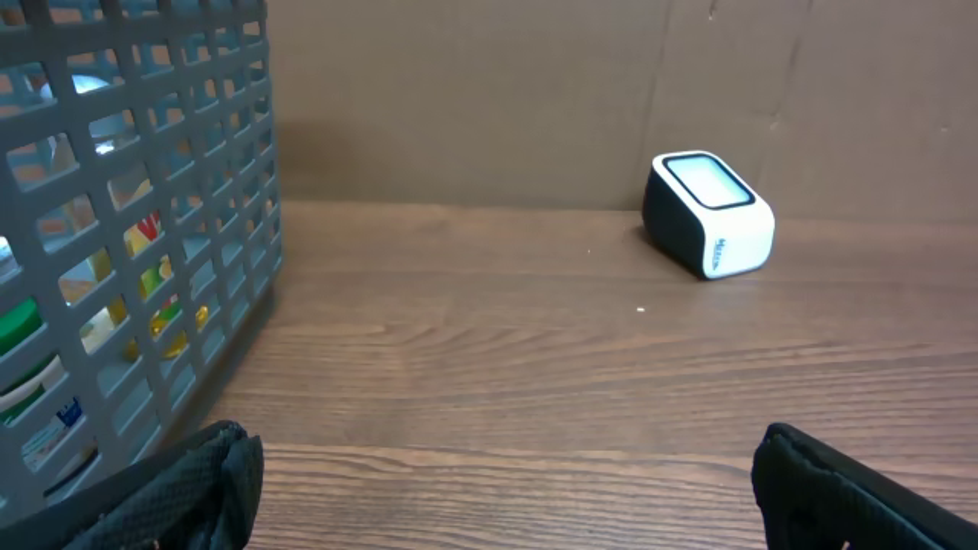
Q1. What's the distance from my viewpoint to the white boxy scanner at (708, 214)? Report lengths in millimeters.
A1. About 457 mm.

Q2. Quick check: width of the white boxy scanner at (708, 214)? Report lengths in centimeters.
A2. Around 10.2 cm across.

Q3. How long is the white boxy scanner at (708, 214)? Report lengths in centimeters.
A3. I'd guess 14.5 cm.

